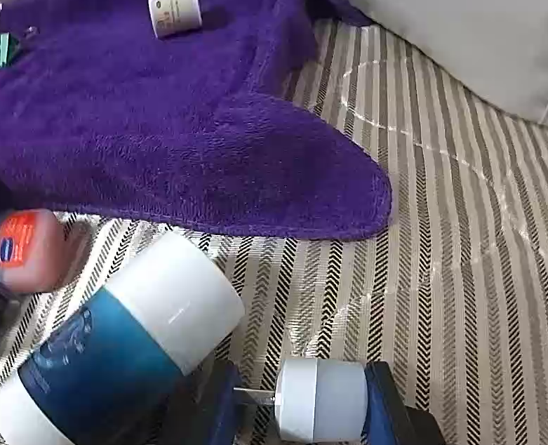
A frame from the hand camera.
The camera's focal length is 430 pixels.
is the pink jar located at [27, 250] closer than 30cm to the camera
True or false?
Answer: True.
Of the two, point [71, 326] and point [397, 444], which is closest to the camera?
Answer: Point [397, 444].
Say the depth of point [338, 444]. (in cm)
Answer: 11.0cm.
Find the distance between point [286, 172] and the camera. (in cm)
Answer: 14.3cm.
Work out how far point [222, 227] is from the camera's viewpoint. (in cm)
Answer: 15.6cm.
point [445, 94] vs point [332, 3], which is further away
Answer: Point [332, 3].
